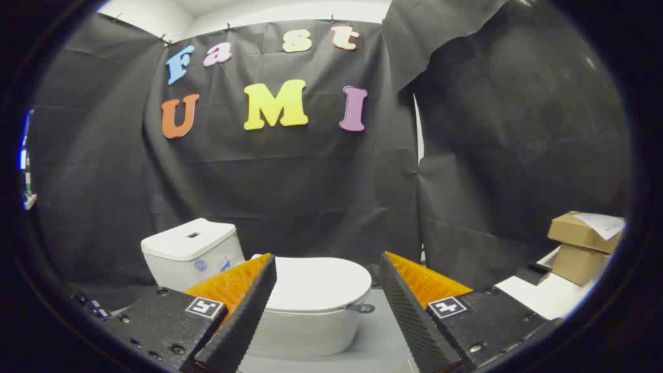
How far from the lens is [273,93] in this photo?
43.71 inches

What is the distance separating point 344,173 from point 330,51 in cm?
93.8

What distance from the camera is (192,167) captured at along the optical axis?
3.778 ft

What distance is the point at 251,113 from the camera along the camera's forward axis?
3.664ft

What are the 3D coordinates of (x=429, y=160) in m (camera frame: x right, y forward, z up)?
(0.501, 0.973, 0.145)

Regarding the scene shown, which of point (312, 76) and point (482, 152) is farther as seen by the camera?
point (312, 76)

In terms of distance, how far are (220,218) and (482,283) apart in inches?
58.77

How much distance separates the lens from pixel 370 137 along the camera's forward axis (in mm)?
1193

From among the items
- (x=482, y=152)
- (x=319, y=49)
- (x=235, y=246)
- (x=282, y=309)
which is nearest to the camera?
(x=282, y=309)

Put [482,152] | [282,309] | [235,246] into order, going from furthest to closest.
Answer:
[235,246]
[482,152]
[282,309]

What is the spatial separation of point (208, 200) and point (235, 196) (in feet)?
0.71

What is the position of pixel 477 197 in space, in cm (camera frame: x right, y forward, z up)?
(54.5, 63.0, -5.7)

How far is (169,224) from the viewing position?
1150 mm

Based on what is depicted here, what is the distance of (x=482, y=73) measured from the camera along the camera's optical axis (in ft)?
1.39

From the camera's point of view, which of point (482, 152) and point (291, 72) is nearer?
point (482, 152)

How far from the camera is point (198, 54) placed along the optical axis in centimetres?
99.5

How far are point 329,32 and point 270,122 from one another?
0.88 metres

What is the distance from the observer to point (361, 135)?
1.19 m

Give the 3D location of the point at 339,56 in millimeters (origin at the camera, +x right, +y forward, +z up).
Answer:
(54, 1079, 951)

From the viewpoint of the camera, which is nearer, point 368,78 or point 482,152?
point 482,152

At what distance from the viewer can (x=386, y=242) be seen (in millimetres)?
1237

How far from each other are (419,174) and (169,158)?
64.23 inches

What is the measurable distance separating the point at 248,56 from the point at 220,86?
315 millimetres
